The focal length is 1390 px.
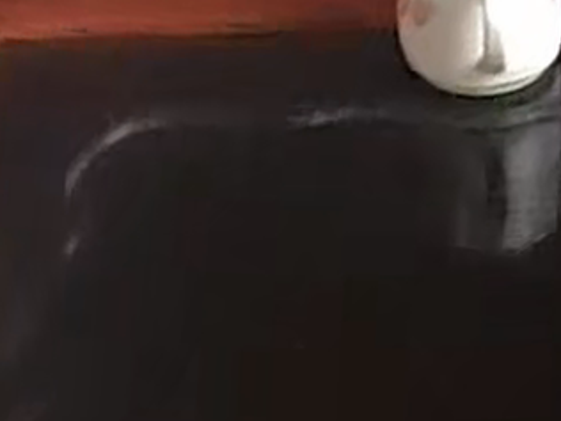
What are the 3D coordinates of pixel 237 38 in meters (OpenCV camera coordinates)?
(-0.019, -0.076, 0.619)

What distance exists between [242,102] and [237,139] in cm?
1.7

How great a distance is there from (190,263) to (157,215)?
0.026 m

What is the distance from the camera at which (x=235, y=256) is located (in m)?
0.629

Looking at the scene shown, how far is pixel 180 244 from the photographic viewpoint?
2.073 feet

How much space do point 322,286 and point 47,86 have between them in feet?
0.494

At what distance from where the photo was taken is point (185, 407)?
2.073 feet

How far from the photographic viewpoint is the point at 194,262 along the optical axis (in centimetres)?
63.1

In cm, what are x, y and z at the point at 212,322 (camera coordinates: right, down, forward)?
(-3.1, 5.1, 63.1)

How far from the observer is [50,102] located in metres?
0.625

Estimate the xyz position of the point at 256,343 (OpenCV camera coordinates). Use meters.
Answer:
(-0.011, 0.060, 0.627)

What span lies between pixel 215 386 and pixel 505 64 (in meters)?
0.201

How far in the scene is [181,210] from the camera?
631 millimetres

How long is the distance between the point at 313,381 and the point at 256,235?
0.230ft

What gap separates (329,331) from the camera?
619 millimetres

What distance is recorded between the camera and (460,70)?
551 millimetres

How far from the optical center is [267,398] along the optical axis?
625 millimetres
